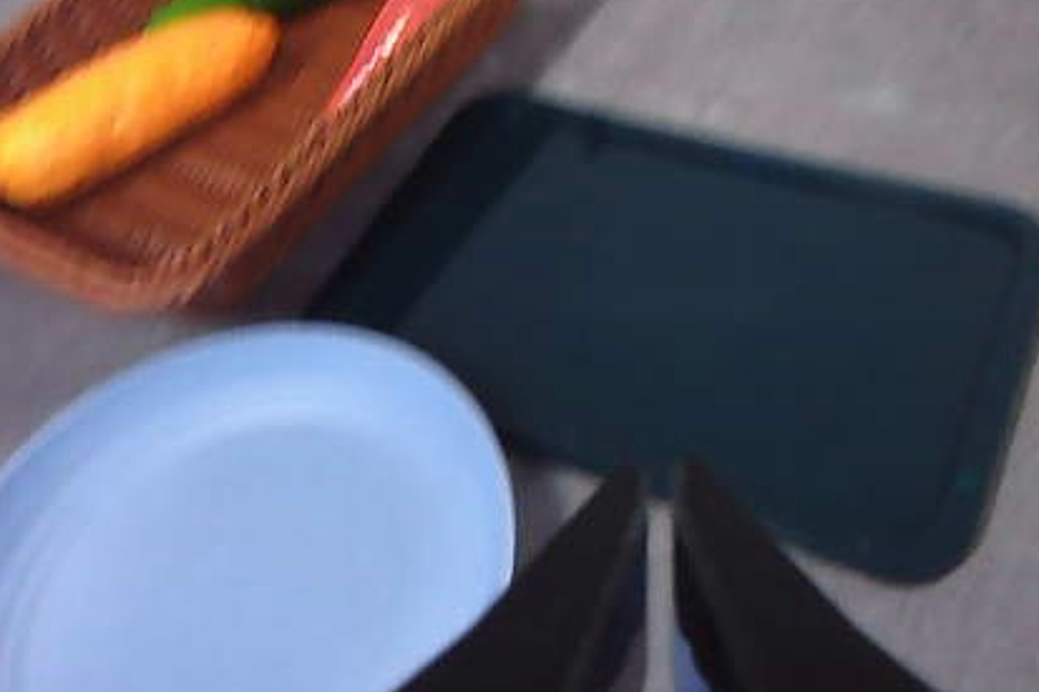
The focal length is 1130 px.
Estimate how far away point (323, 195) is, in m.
0.471
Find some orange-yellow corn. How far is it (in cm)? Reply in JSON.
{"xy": [124, 101], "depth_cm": 49.9}
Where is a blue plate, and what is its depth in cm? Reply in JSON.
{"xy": [210, 567], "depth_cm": 39.2}
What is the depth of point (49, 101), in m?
0.495
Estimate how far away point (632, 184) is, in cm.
48.0
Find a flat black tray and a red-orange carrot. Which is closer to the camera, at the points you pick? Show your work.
Flat black tray: at (713, 325), depth ≈ 42.7 cm
Red-orange carrot: at (416, 1), depth ≈ 50.2 cm
Compare the depths: 42.7 < 50.2
Closer to the camera: flat black tray
